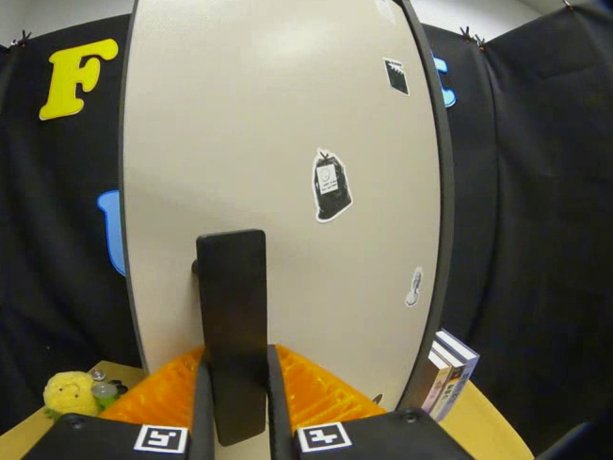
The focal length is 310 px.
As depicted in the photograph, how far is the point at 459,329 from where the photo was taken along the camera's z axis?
101.0 centimetres

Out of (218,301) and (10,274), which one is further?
(10,274)

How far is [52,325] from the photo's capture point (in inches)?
26.06

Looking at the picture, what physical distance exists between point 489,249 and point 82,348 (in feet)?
4.618

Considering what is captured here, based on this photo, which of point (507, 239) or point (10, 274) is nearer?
point (10, 274)

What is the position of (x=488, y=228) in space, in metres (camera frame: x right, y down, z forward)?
(0.664, 0.003, 0.980)

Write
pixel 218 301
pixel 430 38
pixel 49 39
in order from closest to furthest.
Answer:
1. pixel 218 301
2. pixel 49 39
3. pixel 430 38

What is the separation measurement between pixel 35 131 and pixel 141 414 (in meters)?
1.043

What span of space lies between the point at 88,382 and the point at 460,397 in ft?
2.979

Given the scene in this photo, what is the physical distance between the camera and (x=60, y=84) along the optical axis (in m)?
0.642

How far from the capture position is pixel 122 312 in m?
0.738

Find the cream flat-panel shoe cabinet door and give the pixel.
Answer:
[283,176]

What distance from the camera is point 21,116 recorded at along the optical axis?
2.007ft

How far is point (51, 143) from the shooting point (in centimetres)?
65.5

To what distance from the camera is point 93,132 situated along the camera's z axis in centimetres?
69.1

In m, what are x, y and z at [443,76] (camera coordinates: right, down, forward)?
(0.539, -0.616, 0.922)

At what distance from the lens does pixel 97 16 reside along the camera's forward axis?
676 millimetres

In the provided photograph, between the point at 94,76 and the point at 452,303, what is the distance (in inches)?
57.87
